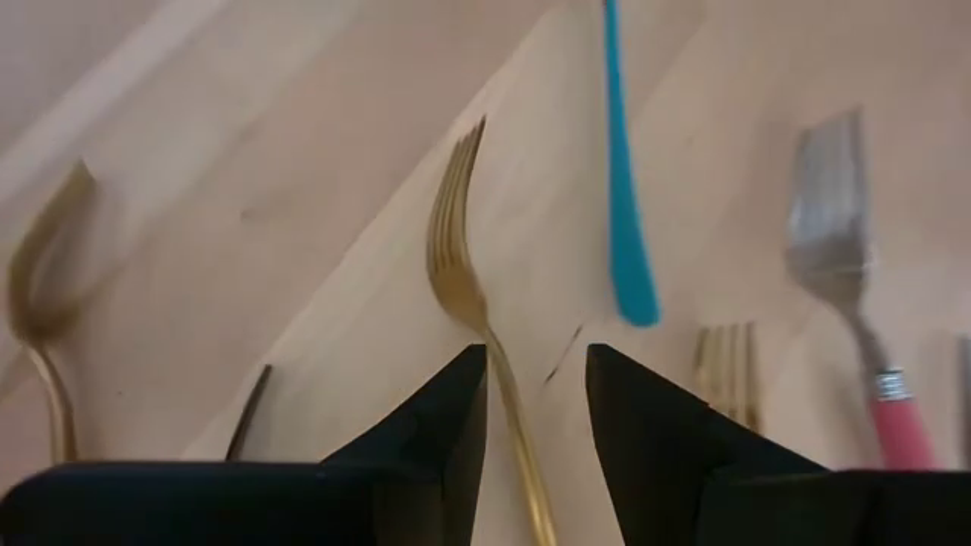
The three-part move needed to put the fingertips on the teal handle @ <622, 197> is 0.035 m right, 0.024 m up and 0.071 m forward.
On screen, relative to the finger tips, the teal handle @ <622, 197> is higher.
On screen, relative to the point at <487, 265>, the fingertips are lower.
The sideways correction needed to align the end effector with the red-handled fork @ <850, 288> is 0.109 m right.
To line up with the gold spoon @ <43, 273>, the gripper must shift left.
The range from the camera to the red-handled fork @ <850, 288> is 0.161 m.
